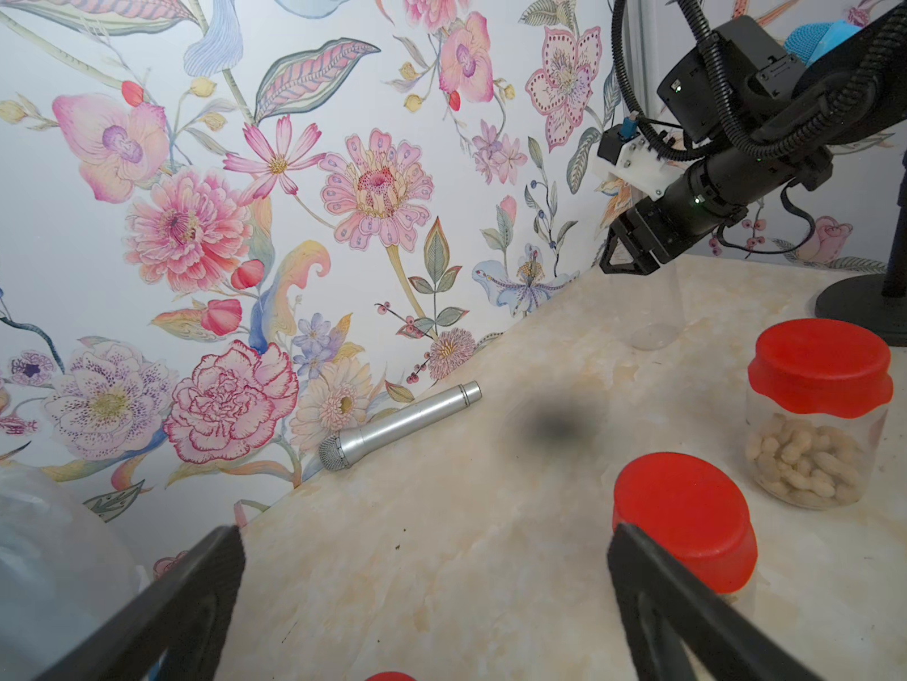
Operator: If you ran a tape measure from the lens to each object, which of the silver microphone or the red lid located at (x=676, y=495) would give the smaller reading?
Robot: the red lid
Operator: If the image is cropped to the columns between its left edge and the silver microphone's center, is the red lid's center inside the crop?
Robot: no
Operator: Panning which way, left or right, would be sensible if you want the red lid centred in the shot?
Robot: right
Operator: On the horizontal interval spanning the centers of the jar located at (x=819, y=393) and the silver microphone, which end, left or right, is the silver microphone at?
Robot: left
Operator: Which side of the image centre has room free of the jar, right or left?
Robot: left
